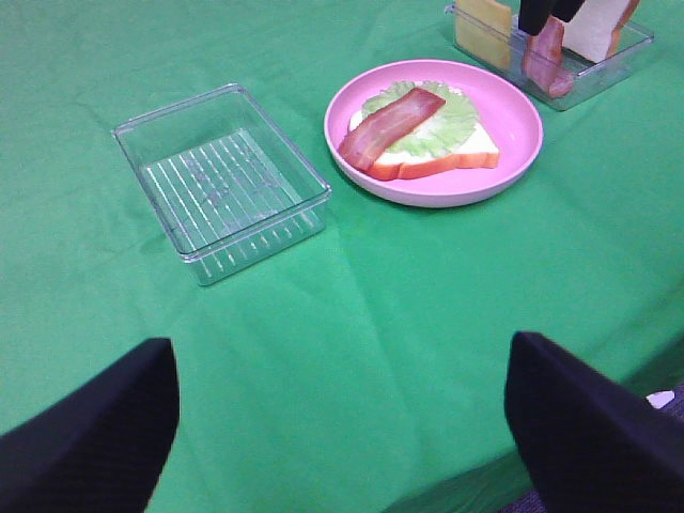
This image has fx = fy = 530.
the bacon strip located at column 398, row 118 distance (gripper tips) ... 431 mm.
